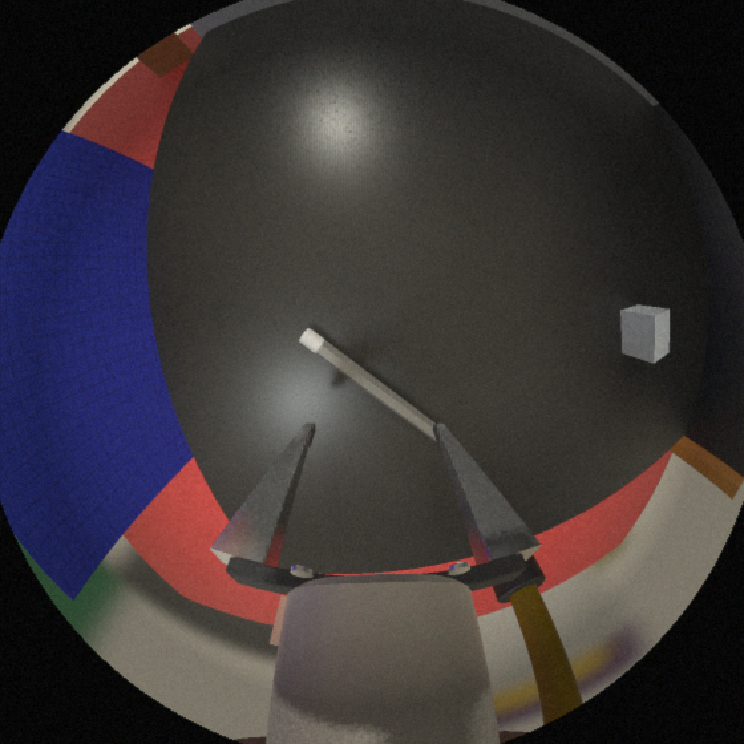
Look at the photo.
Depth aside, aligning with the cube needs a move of 229 mm right and 60 mm up.
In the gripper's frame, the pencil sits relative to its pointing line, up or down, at 15 mm up.
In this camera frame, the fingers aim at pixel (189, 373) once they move up.
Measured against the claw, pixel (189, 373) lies left.
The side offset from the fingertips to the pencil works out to 4 mm left.
